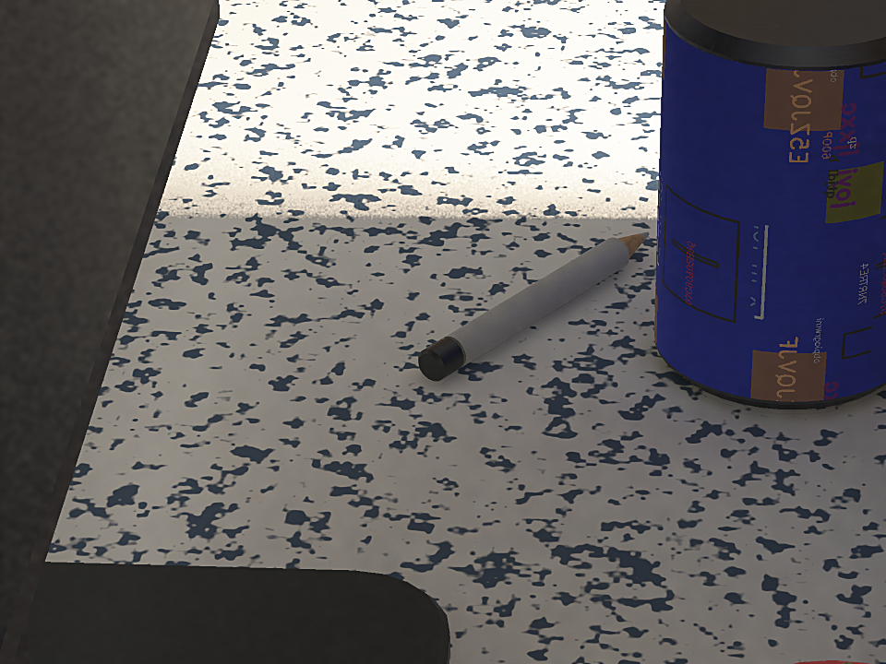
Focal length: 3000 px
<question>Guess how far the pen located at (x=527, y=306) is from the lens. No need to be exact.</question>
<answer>about 87 cm</answer>
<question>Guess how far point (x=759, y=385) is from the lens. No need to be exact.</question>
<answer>about 83 cm</answer>
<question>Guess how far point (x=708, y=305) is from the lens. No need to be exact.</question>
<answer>about 83 cm</answer>
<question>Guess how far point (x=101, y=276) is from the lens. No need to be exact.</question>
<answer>about 69 cm</answer>
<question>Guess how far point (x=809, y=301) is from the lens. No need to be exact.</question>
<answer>about 81 cm</answer>
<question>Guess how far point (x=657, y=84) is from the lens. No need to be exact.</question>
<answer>about 103 cm</answer>
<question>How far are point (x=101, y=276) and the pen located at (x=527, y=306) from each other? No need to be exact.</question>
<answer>about 21 cm</answer>
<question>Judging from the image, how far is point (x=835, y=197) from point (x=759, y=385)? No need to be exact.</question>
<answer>about 6 cm</answer>
